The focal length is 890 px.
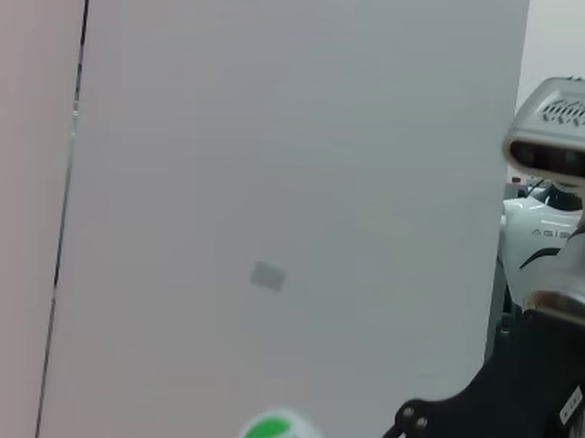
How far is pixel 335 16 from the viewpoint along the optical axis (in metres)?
0.805

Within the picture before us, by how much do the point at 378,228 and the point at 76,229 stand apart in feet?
0.903

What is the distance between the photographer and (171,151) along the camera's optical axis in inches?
32.31

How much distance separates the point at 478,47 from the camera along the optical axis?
2.582 ft

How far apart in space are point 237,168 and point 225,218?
0.152 ft

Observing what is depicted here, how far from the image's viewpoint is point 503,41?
2.574 ft

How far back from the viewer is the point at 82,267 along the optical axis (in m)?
0.828

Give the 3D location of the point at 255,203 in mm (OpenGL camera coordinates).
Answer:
(-34, 14, -808)

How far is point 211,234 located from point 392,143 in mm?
183

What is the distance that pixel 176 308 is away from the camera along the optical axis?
2.672 feet

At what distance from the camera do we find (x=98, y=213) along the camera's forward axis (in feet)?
2.717

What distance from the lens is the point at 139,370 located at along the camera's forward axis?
0.817 m

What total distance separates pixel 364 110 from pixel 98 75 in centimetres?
24.4

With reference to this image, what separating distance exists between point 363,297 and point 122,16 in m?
0.334

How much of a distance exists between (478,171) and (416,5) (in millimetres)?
158

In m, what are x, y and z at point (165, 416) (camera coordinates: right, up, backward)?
(-0.115, -0.180, -0.811)

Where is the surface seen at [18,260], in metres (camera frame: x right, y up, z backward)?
(-0.231, -0.036, -0.773)

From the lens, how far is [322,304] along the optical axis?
2.609ft
